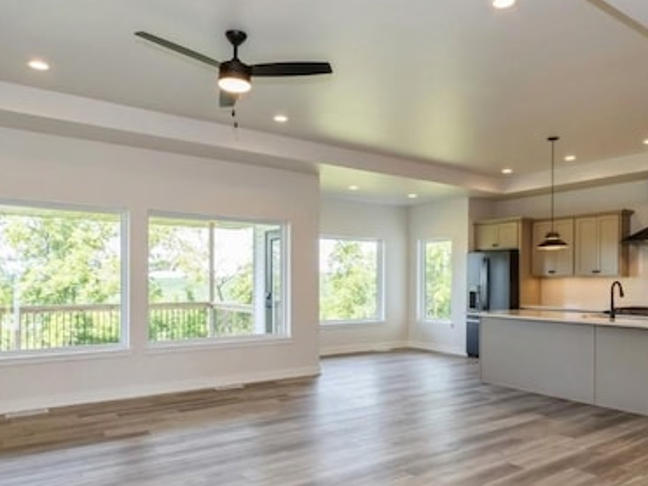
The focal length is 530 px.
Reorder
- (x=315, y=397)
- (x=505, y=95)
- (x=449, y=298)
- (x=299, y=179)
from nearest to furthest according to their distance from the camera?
(x=505, y=95) → (x=315, y=397) → (x=299, y=179) → (x=449, y=298)

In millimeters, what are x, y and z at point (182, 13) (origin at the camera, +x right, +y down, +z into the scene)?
(-874, -1435, 3541)

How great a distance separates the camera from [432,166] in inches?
305

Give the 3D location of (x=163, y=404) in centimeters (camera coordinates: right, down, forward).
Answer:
(-166, 170, 561)

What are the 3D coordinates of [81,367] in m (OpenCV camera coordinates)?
(-2.54, 1.33, 5.76)

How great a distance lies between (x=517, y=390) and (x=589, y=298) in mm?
2836

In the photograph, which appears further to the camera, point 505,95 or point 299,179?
point 299,179

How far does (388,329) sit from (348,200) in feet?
8.37

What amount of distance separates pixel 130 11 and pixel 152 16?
5.2 inches

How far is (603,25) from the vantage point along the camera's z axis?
3.42m

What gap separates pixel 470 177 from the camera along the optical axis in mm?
8279

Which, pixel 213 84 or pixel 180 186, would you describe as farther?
pixel 180 186

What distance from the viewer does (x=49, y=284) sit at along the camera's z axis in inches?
232

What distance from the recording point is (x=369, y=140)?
648cm

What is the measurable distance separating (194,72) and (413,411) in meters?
3.67

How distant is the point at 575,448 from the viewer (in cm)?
393

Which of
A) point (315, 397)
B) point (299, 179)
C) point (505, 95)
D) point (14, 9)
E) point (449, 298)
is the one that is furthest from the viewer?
point (449, 298)

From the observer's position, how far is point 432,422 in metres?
4.77

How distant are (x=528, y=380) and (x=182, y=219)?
4.54m

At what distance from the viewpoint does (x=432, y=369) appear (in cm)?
754

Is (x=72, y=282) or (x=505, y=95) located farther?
(x=72, y=282)

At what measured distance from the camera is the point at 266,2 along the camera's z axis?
3352 mm

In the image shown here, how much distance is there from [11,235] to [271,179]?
9.63 feet
